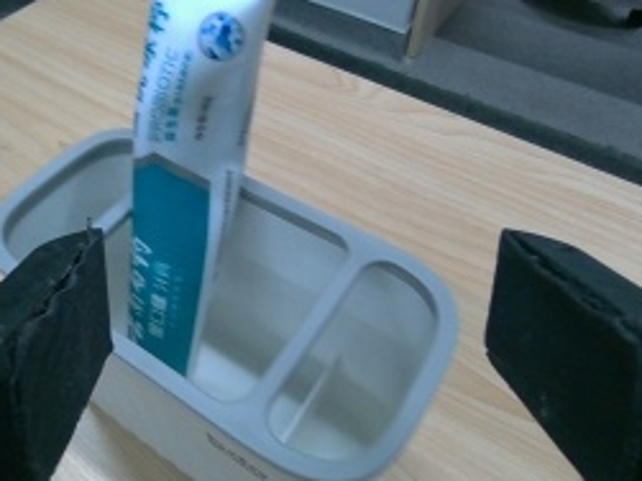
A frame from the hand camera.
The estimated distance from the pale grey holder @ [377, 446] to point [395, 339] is 0.051 meters.
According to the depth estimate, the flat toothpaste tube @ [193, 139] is 0.163 meters from the camera.
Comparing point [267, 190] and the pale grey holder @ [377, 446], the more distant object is point [267, 190].
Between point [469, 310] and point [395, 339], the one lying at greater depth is point [469, 310].
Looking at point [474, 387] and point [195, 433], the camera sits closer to point [195, 433].
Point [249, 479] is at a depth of 0.170 meters.
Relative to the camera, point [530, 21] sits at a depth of 1.635 meters.
